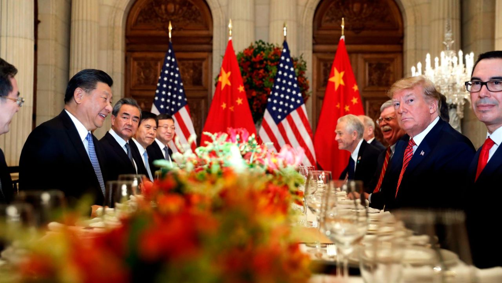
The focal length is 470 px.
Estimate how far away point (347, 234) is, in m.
1.20
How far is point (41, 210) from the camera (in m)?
1.04
